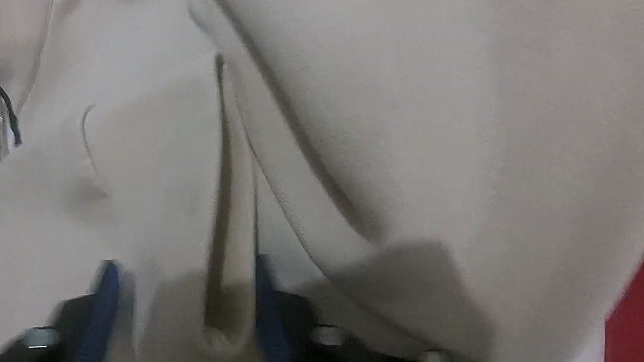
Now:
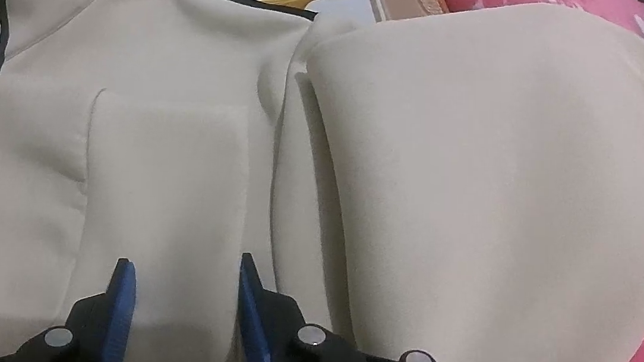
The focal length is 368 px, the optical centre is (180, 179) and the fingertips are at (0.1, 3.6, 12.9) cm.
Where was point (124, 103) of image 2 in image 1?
[105, 108]
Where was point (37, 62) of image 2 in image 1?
[37, 108]
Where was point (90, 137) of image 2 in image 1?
[92, 156]
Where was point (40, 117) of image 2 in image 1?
[57, 158]
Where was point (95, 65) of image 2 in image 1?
[74, 80]
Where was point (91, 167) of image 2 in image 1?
[104, 181]
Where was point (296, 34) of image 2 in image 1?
out of view
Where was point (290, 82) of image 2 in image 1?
out of view
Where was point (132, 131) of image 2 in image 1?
[120, 130]
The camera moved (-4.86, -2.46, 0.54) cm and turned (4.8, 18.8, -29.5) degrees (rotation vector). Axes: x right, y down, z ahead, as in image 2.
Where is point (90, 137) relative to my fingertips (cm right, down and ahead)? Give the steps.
Same point in image 1: (92, 156)
Lens distortion: small
Corrected for the turn = (92, 156) rotated by (-4.8, -18.8, 29.5) degrees = (-26, 106)
Shift in x = -26 - 90 = -116 px
Pixels from centre = -26 - 180 = -206 px
Depth = (focal length * move right - pixels from centre * move ahead) / shift = (368 * (-4.86) - (-206) * 0.54) / (-116) = (-1788.48 - (-111.24)) / (-116) = -1677.24 / (-116) = 14.5 cm
Right of the camera = (x - centre x) * depth / focal length = (90 - 180) * 14.5 / 368 = -3.5 cm
Down from the camera = (y - centre y) * depth / focal length = (137 - 179) * 14.5 / 368 = -1.7 cm
Offset = (right, down, depth) - fingertips = (-3.5, -1.7, 14.5) - (0.1, 3.6, 12.9) = (-3.6, -5.3, 1.6) cm
Between the fingers? no
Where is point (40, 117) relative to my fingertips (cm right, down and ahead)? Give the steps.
Same point in image 1: (57, 158)
Lens distortion: small
Corrected for the turn = (57, 158) rotated by (-4.8, -18.8, 29.5) degrees = (-67, 85)
Shift in x = -67 - 40 = -107 px
Pixels from centre = -67 - 180 = -247 px
Depth = (focal length * move right - pixels from centre * move ahead) / shift = (368 * (-4.86) - (-247) * 0.54) / (-107) = (-1788.48 - (-133.38)) / (-107) = -1655.1 / (-107) = 15.5 cm
Right of the camera ≈ -6.3 cm
Down from the camera ≈ -2.8 cm
Offset = (right, down, depth) - fingertips = (-6.3, -2.8, 15.5) - (0.1, 3.6, 12.9) = (-6.4, -6.4, 2.6) cm
Between the fingers? no
